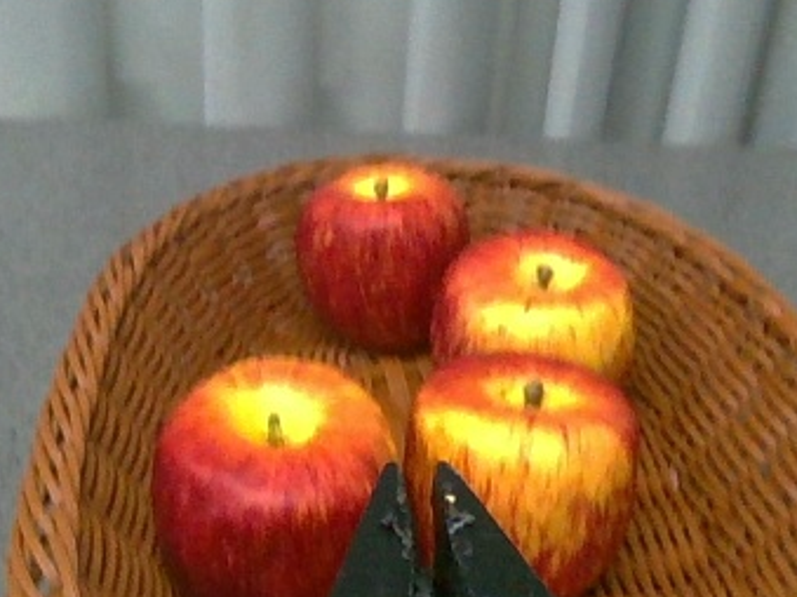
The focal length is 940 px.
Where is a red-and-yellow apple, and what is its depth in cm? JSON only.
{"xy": [539, 431], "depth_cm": 24.8}
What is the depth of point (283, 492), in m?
0.225
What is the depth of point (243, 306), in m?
0.394
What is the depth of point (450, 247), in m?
0.354
